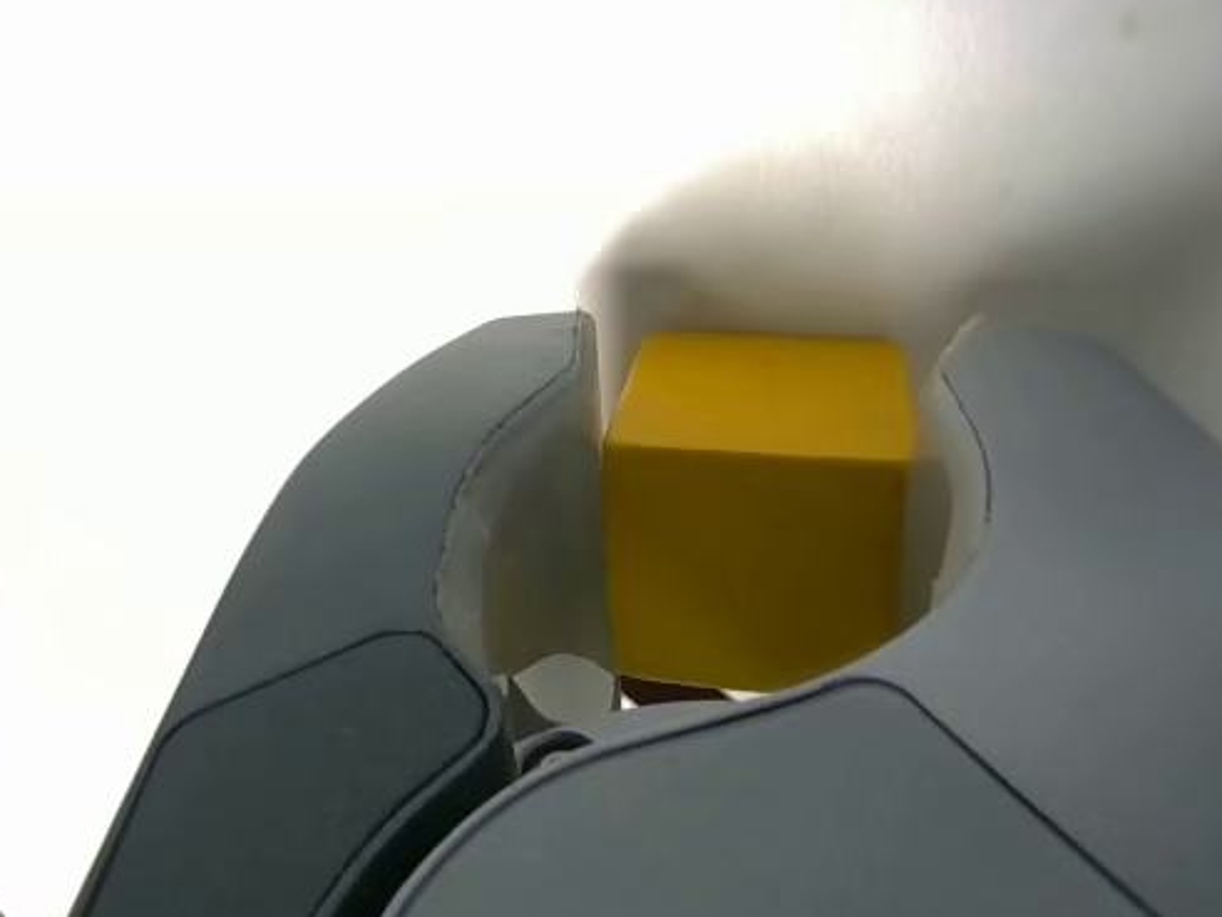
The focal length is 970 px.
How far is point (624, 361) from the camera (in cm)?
16.5
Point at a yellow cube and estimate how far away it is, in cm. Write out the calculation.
Location: (756, 513)
Opposite edges: (605, 506), (905, 517)
Apparent size = sqrt((905 - 605)^2 + (517 - 506)^2) = 300 px
True size: about 3.8 cm
Distance = focal length * true size / apparent size = 970 * 3.8 / 300 = 12.3 cm
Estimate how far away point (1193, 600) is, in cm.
6.9
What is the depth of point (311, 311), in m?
0.174
